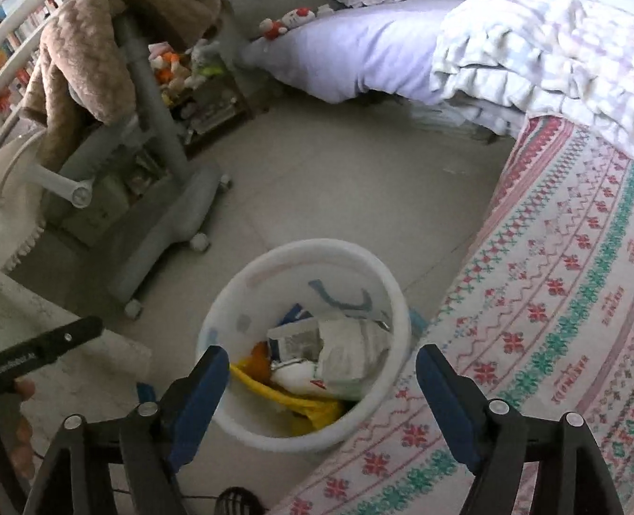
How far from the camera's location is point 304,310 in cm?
32.7

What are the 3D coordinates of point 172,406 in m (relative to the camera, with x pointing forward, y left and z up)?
(0.068, 0.042, -0.042)

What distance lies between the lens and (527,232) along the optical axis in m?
0.18

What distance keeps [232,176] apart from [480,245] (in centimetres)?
103.1

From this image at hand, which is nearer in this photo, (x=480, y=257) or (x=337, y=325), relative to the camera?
(x=480, y=257)

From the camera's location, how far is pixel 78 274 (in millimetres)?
1185

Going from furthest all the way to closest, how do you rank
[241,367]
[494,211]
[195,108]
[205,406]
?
[195,108] → [241,367] → [494,211] → [205,406]

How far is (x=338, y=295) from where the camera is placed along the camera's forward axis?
0.32 metres

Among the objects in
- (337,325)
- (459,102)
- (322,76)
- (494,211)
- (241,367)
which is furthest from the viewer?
(322,76)

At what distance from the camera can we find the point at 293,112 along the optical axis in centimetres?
128.2

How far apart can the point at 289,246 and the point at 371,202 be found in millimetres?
485

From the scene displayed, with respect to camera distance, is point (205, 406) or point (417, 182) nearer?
point (205, 406)

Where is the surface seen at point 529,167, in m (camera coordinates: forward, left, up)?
(0.220, -0.206, 0.091)

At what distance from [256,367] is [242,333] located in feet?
0.14

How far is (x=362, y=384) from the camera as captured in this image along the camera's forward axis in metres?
0.24

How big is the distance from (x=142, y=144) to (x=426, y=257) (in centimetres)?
88.8

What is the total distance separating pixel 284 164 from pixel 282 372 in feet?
2.79

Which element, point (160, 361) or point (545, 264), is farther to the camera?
point (160, 361)

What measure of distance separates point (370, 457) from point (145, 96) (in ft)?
3.24

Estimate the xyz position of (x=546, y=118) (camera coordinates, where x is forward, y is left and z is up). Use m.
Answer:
(0.241, -0.277, 0.175)

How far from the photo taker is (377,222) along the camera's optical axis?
0.67 metres

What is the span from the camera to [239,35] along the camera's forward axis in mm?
1180

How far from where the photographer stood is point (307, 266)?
29.1cm
